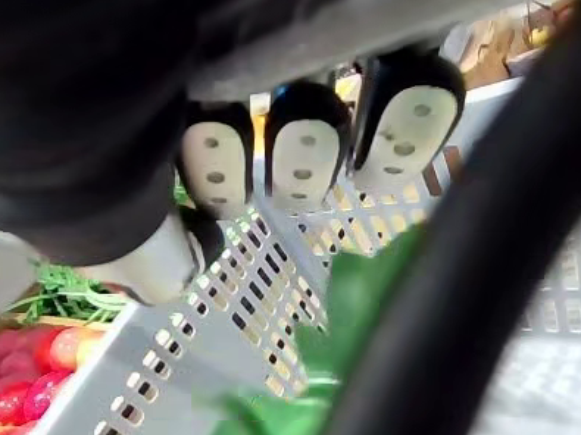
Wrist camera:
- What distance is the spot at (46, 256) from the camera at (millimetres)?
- Roughly 81 millimetres.
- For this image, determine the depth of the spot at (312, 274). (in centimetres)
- Roughly 37.1 centimetres.
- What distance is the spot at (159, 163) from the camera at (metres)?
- Estimated at 0.072 metres.
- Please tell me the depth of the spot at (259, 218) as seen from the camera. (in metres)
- Depth: 0.350 metres.
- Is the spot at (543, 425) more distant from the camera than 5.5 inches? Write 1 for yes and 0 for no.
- 1
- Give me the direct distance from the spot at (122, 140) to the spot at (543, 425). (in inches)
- 13.3 inches
